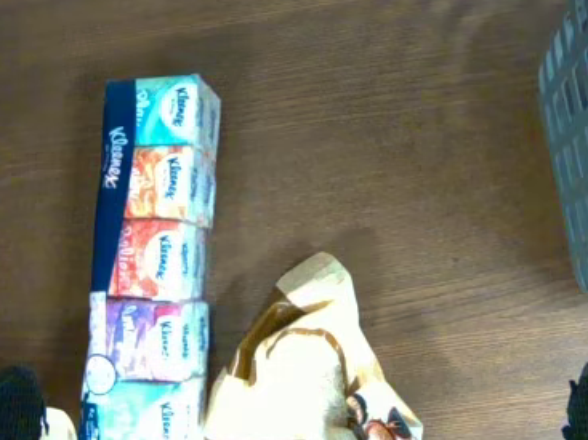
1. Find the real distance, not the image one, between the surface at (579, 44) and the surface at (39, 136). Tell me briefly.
Straight line: 0.418 meters.
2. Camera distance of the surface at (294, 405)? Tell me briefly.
Looks like 0.357 meters.
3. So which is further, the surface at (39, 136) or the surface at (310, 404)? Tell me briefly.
That would be the surface at (39, 136).
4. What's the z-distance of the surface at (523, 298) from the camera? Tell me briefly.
Close to 0.379 meters.
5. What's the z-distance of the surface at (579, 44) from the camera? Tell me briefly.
That's 0.269 meters.
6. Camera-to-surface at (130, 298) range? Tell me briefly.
The camera is 0.361 meters from the surface at (130, 298).
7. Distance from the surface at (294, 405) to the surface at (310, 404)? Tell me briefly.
Just about 0.011 meters.
